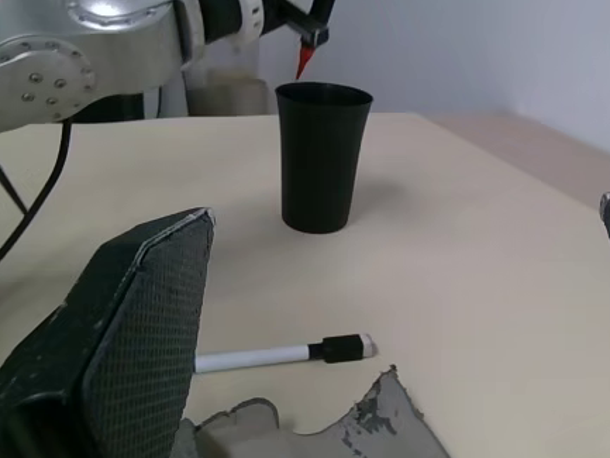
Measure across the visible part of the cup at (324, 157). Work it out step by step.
Physical size ≈ 6.6 cm
Edges: (281, 157), (358, 157)
Apparent size = 358 - 281 = 77 px
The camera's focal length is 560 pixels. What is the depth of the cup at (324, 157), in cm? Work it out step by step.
Distance = focal length × physical size / apparent size = 560 × 6.6 / 77 = 48.0 cm
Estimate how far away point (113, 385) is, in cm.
6.2
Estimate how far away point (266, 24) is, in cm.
35.2
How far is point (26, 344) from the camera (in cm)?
6.1
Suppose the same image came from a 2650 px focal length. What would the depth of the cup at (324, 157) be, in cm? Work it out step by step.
Distance = focal length × physical size / apparent size = 2650 × 6.6 / 77 = 227.1 cm
